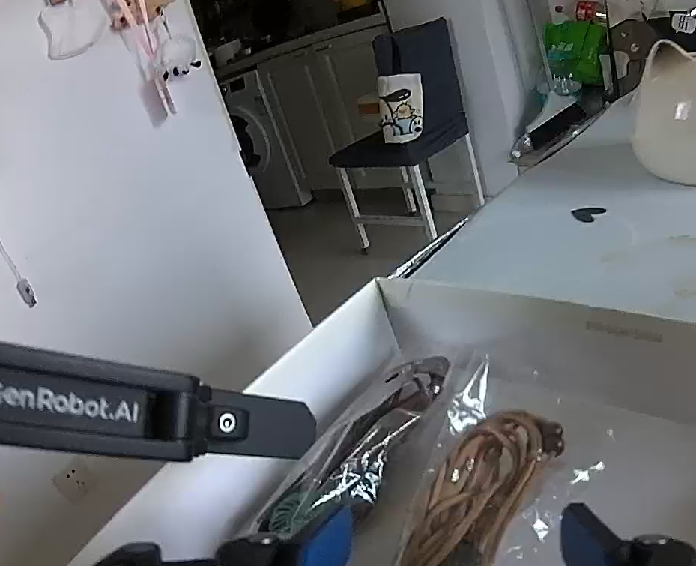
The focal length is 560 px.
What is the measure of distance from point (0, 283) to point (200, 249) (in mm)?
480

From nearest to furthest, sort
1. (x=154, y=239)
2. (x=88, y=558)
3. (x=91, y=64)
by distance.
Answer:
(x=88, y=558) < (x=91, y=64) < (x=154, y=239)

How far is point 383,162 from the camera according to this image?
191.9 centimetres

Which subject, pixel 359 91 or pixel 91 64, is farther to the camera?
pixel 359 91

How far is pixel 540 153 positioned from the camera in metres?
1.954

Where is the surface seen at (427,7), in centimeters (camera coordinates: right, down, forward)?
(25.1, -106.1, 193.8)

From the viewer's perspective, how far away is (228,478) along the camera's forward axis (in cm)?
23.5

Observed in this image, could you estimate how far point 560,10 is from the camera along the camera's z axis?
80.49 inches

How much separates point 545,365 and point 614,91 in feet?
6.116

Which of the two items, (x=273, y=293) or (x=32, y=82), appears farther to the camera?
(x=273, y=293)

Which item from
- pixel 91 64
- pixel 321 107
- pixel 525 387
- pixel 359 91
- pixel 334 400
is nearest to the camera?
pixel 525 387

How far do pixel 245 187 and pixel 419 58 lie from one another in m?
0.825

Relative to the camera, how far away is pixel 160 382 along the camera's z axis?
12.1 centimetres

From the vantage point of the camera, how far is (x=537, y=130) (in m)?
1.935

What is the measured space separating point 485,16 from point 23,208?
5.277 feet

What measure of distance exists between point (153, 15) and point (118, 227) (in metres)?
0.463

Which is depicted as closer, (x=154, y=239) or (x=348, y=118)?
(x=154, y=239)

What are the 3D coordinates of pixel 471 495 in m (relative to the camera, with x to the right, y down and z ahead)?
(0.044, 0.077, 0.189)

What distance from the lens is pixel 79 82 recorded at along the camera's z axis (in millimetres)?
1005

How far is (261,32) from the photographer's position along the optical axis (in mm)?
2944

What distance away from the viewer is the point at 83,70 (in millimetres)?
1008

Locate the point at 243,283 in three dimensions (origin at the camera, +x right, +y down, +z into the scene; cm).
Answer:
(-25.9, -0.3, 137.2)

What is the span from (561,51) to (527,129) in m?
0.378
